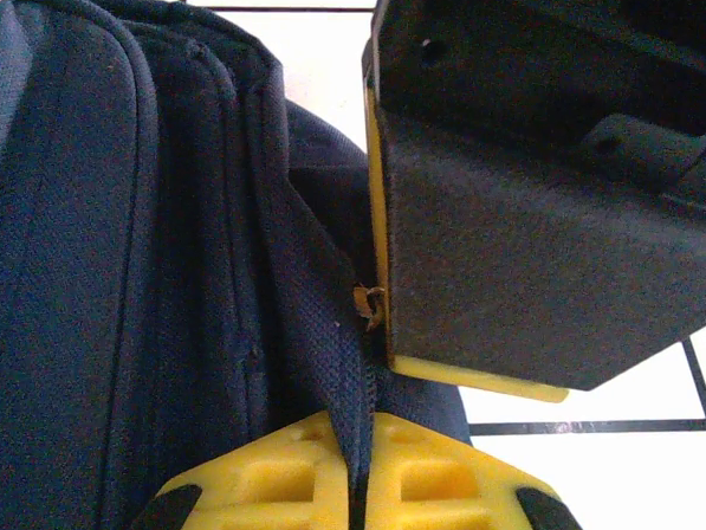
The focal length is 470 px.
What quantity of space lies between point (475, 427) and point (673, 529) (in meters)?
0.064

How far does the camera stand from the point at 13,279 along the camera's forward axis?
0.099 m

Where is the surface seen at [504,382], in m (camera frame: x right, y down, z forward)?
(0.026, 0.020, 0.081)

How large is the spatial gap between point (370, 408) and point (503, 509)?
0.087 ft

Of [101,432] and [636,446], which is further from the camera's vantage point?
[636,446]

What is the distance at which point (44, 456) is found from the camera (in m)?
0.089

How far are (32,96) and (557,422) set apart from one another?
18.0cm

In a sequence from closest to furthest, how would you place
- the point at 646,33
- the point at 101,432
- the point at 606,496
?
the point at 646,33 → the point at 101,432 → the point at 606,496

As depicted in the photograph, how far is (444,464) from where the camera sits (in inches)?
2.79

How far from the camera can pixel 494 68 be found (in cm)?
4.9

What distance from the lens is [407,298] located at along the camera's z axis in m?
0.066

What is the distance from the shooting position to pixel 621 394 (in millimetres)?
159

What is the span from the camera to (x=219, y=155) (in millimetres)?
112

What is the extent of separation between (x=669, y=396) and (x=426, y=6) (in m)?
0.167

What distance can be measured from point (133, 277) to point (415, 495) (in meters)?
0.073

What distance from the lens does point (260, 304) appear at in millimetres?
100

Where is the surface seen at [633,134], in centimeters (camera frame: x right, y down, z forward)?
(3.1, -1.4, 5.2)

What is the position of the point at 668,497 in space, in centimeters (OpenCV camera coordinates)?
(9.8, 7.2, 14.6)

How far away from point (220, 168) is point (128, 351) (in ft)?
0.151

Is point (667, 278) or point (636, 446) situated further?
point (636, 446)

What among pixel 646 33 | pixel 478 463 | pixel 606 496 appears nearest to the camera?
pixel 646 33

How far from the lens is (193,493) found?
0.061 meters

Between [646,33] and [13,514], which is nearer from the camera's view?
[646,33]
